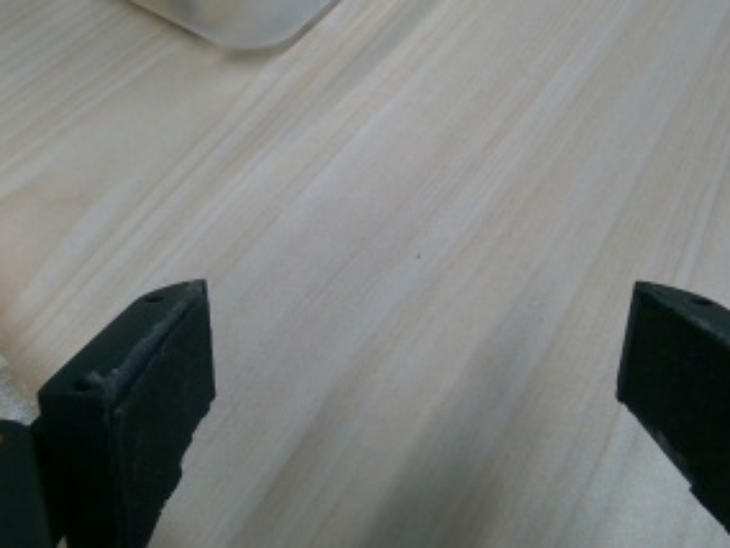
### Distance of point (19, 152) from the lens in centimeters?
roughly 17.0 cm

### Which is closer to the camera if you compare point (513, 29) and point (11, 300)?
point (11, 300)

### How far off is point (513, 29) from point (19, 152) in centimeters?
roughly 17.3 cm

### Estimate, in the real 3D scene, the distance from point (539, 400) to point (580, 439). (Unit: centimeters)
roughly 1.3 cm

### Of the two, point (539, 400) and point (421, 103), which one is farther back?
point (421, 103)

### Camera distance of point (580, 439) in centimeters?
roughly 13.2 cm

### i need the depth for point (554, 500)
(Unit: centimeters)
roughly 12.5 cm

